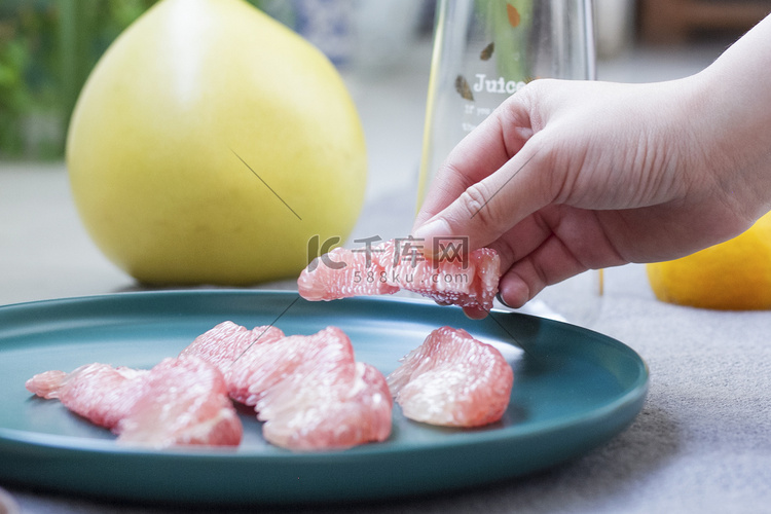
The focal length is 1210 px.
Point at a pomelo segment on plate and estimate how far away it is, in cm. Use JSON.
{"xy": [149, 402], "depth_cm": 43.5}
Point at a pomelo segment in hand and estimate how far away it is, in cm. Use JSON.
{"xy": [402, 276], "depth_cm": 52.3}
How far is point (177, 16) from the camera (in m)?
0.698
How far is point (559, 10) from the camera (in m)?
0.622
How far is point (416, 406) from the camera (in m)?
0.459
